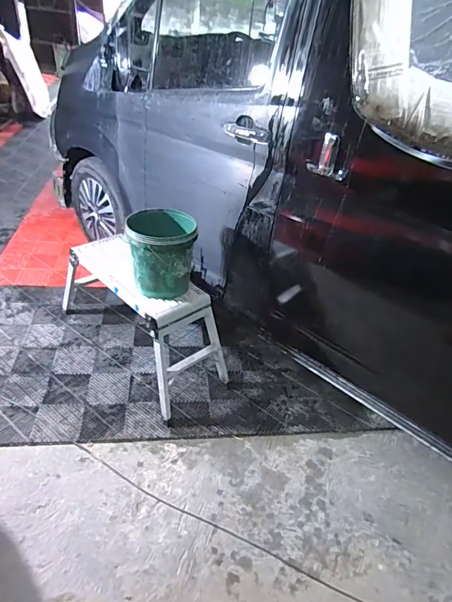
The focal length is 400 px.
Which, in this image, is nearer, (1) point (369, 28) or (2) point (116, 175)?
(1) point (369, 28)

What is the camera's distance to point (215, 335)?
194.9 cm

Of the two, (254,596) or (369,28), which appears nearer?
(369,28)

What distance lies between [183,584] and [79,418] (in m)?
0.832

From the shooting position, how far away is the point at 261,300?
2.200m

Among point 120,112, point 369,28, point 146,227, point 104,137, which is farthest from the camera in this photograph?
point 104,137

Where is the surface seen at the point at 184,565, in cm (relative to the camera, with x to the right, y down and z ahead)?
(-14.5, 93.5, 141.6)

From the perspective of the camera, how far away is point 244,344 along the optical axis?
7.623ft

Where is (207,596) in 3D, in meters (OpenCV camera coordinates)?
(-0.063, 0.993, 1.347)

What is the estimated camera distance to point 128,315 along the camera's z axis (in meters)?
2.393

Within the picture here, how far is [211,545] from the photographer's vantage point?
58.11 inches

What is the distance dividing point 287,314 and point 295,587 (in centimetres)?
130.5

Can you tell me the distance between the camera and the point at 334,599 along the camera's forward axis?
1.350 metres

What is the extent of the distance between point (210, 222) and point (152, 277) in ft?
1.507

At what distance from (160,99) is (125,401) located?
1.501 metres

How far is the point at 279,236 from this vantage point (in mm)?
2123

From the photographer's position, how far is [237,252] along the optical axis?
6.538 feet

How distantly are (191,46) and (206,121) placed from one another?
0.373m

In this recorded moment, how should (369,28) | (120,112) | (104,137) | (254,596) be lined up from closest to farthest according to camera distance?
(369,28), (254,596), (120,112), (104,137)

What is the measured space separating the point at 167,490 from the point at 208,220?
4.080ft

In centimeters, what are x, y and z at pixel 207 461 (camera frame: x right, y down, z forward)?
(-7.9, 69.3, 173.6)

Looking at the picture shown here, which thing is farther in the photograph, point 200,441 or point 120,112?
point 120,112

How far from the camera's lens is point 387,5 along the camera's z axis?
3.896ft
